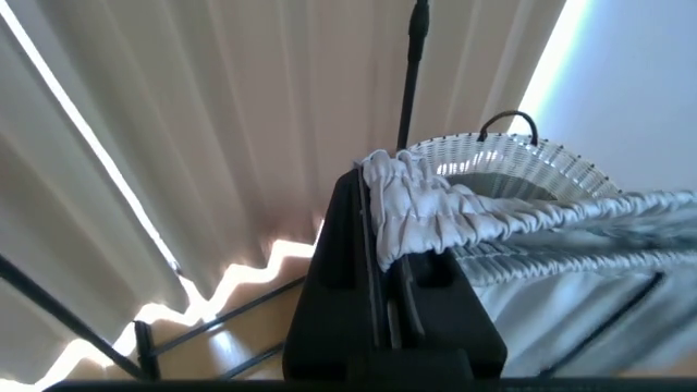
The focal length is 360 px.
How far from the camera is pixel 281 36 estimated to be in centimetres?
72.3

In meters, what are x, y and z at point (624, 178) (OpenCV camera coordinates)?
(0.959, -0.056, 1.232)

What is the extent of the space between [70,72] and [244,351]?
2.654 ft

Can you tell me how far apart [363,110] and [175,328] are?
0.851 meters

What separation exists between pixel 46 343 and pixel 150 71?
81.6cm

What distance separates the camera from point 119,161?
2.302 ft

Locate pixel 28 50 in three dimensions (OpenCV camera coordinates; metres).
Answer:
(-0.472, -0.212, 0.525)

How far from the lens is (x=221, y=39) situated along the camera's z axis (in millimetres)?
701

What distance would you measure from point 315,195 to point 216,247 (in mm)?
334

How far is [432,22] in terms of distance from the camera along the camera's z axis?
940mm

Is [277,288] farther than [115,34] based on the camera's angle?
Yes

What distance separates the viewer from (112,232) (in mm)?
822

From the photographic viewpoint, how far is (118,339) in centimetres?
101.8

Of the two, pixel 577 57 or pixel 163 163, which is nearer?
pixel 163 163

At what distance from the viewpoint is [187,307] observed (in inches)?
42.77

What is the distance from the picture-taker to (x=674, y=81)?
3.370 feet

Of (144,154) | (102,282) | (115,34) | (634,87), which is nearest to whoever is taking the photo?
(115,34)

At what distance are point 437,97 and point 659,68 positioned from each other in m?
0.638

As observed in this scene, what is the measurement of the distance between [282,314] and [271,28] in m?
0.804

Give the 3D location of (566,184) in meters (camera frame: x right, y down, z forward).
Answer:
(0.594, -0.027, 0.966)

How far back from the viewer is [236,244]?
3.519ft

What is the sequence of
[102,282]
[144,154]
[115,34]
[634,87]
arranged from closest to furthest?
[115,34]
[144,154]
[102,282]
[634,87]
